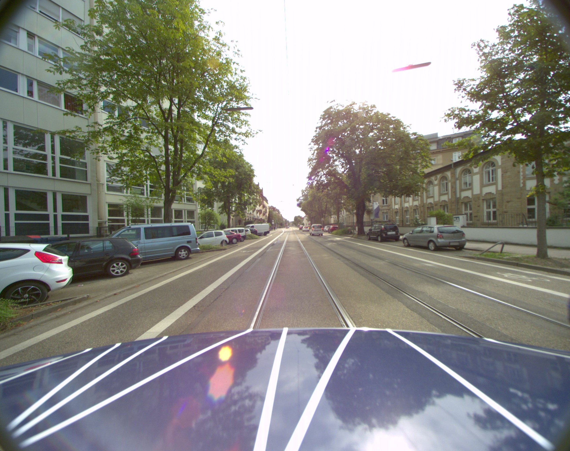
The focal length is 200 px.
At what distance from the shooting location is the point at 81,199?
14864mm

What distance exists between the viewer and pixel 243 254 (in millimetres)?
12453

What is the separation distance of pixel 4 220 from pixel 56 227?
1.97 metres

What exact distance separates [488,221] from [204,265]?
25.5 m

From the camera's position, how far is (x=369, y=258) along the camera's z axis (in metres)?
9.40

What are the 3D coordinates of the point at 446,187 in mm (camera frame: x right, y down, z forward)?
(19529, -4933, 24393)

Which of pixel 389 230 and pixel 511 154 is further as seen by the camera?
pixel 389 230

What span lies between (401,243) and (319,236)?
1253 cm

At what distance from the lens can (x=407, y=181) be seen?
2012 cm

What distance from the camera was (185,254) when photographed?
34.5 feet

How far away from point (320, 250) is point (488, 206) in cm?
1915

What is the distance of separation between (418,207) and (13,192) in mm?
39427

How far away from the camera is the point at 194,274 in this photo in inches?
299

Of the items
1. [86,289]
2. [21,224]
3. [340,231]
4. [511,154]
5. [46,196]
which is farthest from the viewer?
[340,231]

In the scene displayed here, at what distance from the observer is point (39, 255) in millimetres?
4555

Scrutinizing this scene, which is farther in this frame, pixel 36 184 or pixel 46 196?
pixel 46 196

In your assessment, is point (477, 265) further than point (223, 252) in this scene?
No

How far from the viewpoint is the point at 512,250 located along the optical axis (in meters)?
10.3

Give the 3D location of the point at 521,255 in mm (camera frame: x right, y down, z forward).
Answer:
(10512, 1233, 8922)

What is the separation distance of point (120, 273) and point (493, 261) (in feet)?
46.1

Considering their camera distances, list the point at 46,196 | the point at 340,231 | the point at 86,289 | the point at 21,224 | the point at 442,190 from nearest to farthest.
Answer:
the point at 86,289, the point at 21,224, the point at 46,196, the point at 442,190, the point at 340,231

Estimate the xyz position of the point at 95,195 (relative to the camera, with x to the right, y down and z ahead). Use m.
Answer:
(-13.65, -2.32, 14.30)

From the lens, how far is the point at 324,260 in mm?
9462
